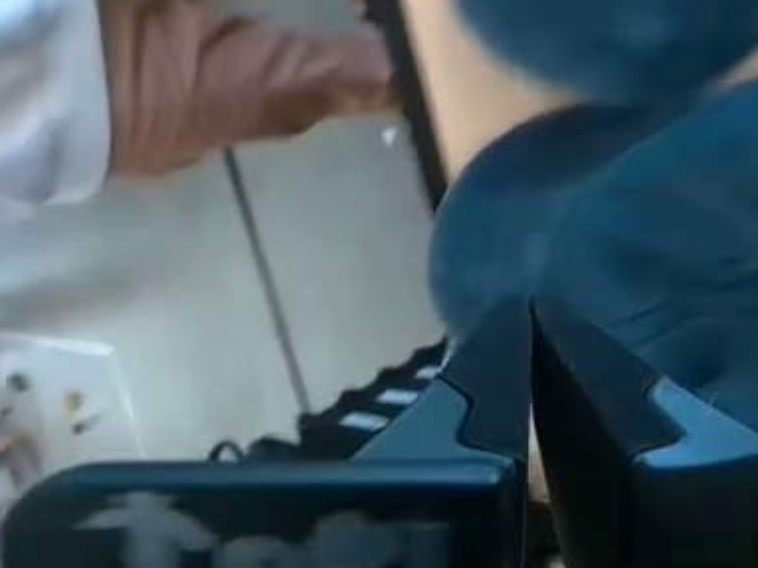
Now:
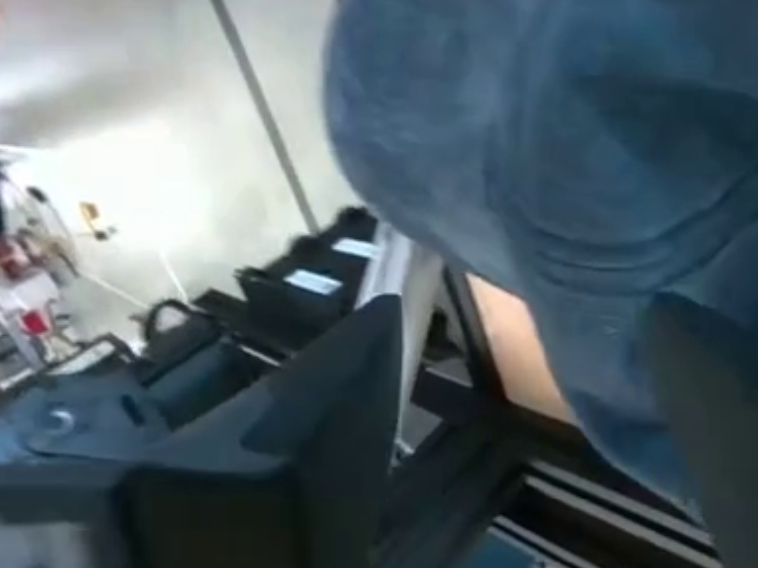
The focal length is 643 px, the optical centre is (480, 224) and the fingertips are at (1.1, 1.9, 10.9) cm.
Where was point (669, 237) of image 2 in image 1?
[631, 320]
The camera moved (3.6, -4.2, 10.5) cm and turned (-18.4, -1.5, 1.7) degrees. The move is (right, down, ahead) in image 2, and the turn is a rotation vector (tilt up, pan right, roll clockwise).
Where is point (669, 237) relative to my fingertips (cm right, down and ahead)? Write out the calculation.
Match in image 1: (631, 320)
Lens distortion: small
Without the rotation = (631, 320) rotated by (18.4, 1.5, -1.7) degrees = (650, 107)
Shift in y = 107 - 237 = -130 px
Pixels from centre = 107 - 224 = -117 px
Depth = (focal length · move down - pixels from centre · move ahead) / shift = (643 · (-4.2) - (-117) · 10.5) / (-130) = (-2700.6 - (-1228.5)) / (-130) = -1472.1 / (-130) = 11.3 cm
Right of the camera = (x - centre x) · depth / focal length = (669 - 480) · 11.3 / 643 = 3.3 cm
Down from the camera = (y - centre y) · depth / focal length = (237 - 224) · 11.3 / 643 = 0.2 cm
Offset = (right, down, depth) - fingertips = (3.3, 0.2, 11.3) - (1.1, 1.9, 10.9) = (2.2, -1.7, 0.4) cm
Between the fingers? maybe
